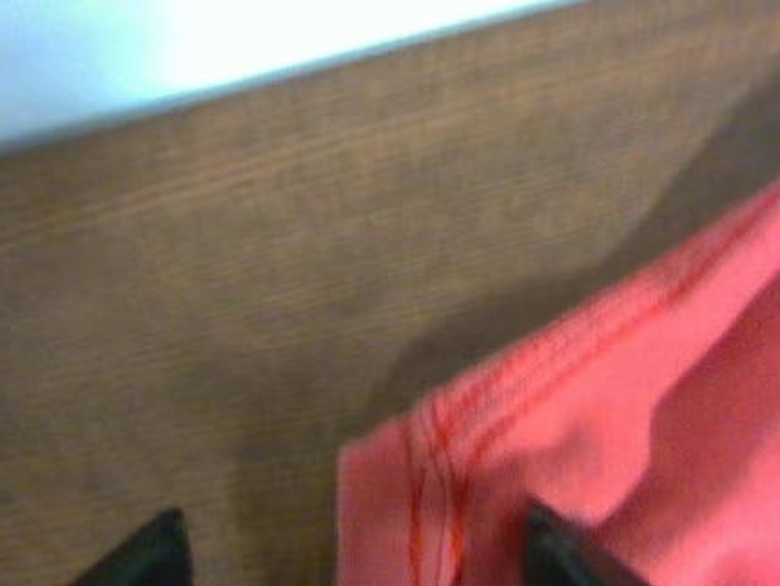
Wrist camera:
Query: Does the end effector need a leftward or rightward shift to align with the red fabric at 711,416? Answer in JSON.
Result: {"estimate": "right"}
